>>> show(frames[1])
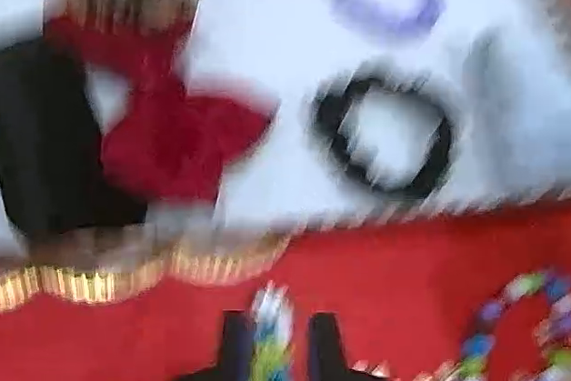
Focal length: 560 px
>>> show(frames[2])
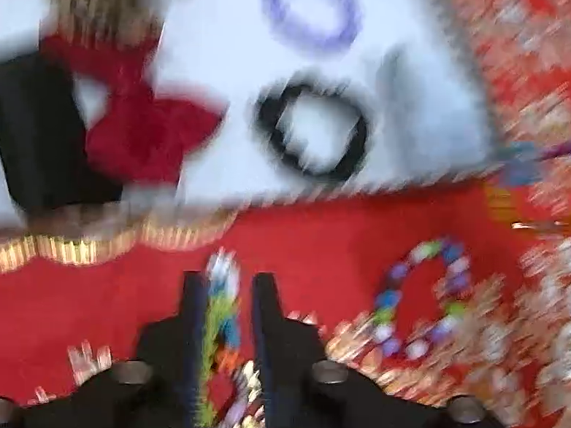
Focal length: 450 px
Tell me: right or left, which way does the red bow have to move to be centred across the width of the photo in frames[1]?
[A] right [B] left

A

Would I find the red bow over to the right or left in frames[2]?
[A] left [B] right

A

